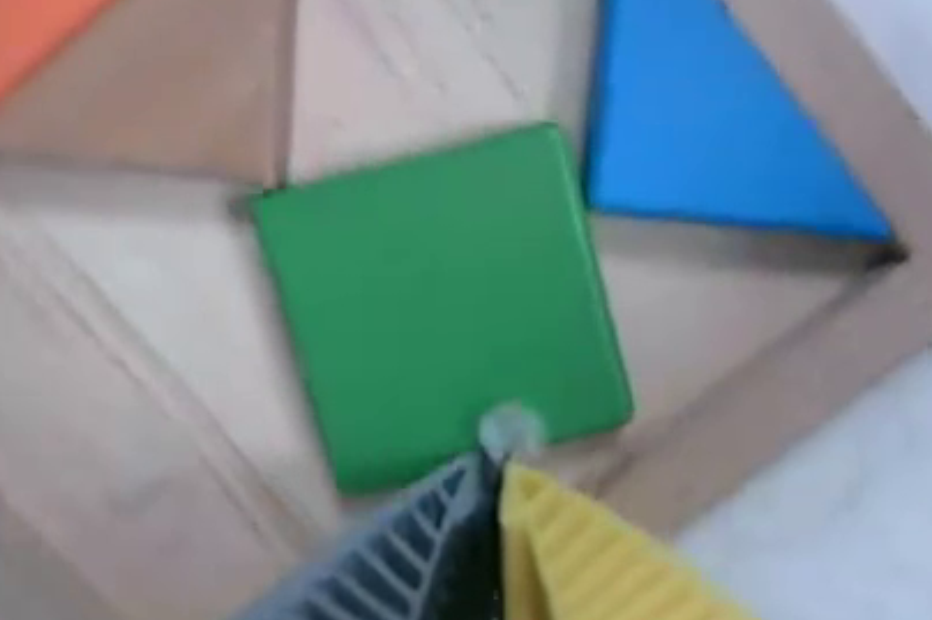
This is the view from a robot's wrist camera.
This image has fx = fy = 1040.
Prompt: Which edge of the image, left or right, should be trimmed inward to remove the green square while keeping the light blue triangle?
Response: Left

Prompt: False or true: from the camera, it is false that the green square is left of the light blue triangle?
Response: False

Prompt: If the goal is to get the tray at x=847, y=97 nearer the photo's vertical midline, should I tap its right or left side?
Response: Right

Prompt: A curtain is lowered over the photo from its top edge. Which of the green square or the light blue triangle gets covered first?
Response: The light blue triangle

Prompt: To centre the tray at x=847, y=97 in a zoomed-in view, which direction should the image itself be dragged, right or left?
Response: Left

Prompt: If the picture loses rows of pixels from its top, does the green square outlast the light blue triangle?
Response: Yes

